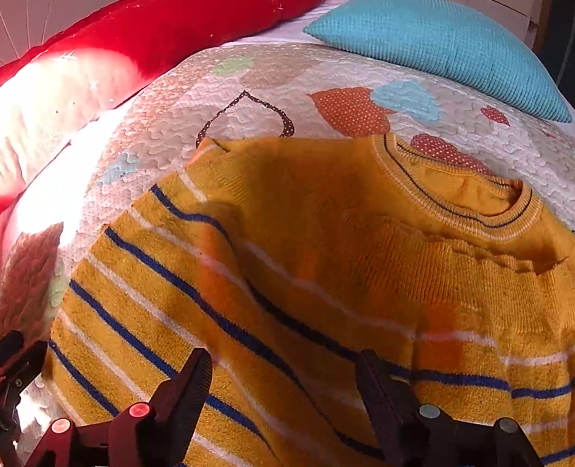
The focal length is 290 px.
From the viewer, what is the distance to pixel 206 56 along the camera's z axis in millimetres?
442

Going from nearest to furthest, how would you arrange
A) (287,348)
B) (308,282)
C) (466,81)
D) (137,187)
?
(287,348)
(308,282)
(137,187)
(466,81)

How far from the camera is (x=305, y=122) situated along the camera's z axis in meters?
0.290

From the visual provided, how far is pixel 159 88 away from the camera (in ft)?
1.260

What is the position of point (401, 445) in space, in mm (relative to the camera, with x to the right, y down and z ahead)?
(32, 56, 57)

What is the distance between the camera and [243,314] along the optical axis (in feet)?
0.435

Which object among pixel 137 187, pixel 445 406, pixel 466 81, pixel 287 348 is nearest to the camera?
pixel 445 406

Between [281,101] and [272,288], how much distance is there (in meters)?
0.253

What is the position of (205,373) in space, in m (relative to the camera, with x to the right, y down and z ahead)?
(-0.031, 0.052, 0.096)

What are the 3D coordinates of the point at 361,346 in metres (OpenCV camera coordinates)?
(0.037, 0.054, 0.129)

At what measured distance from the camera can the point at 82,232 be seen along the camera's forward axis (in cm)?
22.2

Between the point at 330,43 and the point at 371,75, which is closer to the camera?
the point at 371,75

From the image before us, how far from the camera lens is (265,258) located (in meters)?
0.161

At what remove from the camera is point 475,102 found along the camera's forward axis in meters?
0.299

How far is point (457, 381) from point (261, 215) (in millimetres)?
144

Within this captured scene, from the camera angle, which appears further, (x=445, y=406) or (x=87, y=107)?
(x=87, y=107)

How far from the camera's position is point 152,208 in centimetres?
17.8

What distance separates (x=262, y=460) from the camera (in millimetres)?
98

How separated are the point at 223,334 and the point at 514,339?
16.1 cm

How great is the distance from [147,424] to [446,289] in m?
0.146

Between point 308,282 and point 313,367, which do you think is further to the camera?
point 308,282

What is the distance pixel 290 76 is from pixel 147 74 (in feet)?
0.847

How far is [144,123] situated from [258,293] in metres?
0.299
